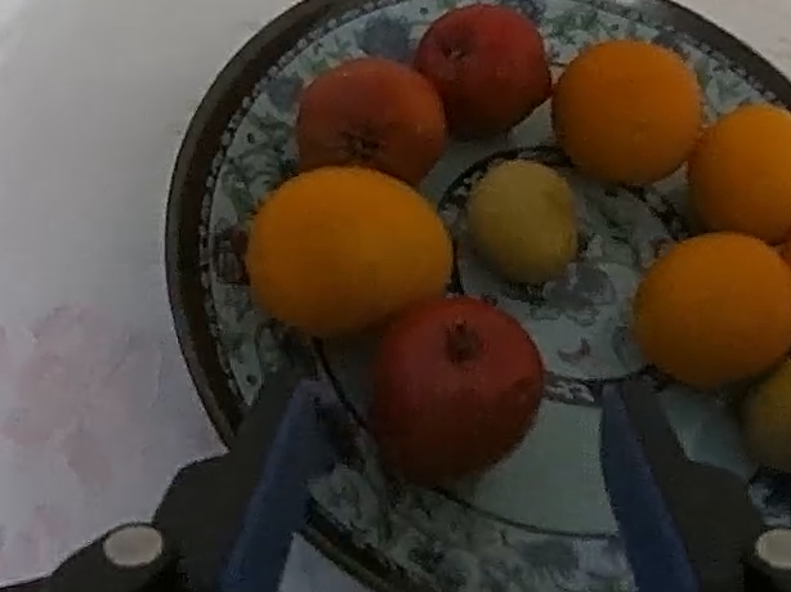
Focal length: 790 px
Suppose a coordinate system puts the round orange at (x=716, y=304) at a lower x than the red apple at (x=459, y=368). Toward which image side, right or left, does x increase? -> Left
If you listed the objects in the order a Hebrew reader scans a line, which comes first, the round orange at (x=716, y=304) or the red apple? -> The round orange
